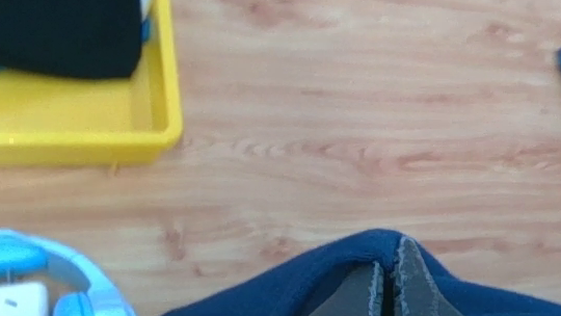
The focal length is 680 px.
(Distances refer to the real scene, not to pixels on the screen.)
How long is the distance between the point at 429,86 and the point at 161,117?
12.22 inches

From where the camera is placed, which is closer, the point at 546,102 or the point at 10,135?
the point at 10,135

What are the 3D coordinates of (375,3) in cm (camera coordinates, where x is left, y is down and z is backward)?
(-11.4, -18.2, -78.8)

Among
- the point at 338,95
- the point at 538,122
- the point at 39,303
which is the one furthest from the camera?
the point at 538,122

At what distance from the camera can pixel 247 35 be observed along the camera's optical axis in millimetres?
715

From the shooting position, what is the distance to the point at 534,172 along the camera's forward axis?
0.722m

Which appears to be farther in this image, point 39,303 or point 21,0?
point 21,0

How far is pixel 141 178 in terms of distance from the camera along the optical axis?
0.606 metres

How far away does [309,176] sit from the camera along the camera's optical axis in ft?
2.122

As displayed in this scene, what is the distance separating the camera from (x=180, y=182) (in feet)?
2.010

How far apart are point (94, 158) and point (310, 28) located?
0.284 metres

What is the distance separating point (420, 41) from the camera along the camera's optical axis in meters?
0.778

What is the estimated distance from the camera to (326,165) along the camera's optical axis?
0.658m

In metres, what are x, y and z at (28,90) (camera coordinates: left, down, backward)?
(0.212, -0.058, -0.622)

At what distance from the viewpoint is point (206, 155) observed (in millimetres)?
632

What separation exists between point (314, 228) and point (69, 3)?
28.6 centimetres

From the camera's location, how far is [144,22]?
0.639 metres

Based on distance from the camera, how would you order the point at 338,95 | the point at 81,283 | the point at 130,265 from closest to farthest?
the point at 81,283 < the point at 130,265 < the point at 338,95

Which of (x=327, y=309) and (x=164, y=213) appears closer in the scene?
(x=327, y=309)

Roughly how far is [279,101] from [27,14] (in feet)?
0.763

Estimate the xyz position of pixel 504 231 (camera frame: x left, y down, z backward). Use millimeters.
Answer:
(-232, 76, -671)

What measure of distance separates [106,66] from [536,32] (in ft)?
1.770

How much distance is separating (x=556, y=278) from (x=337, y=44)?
342 mm
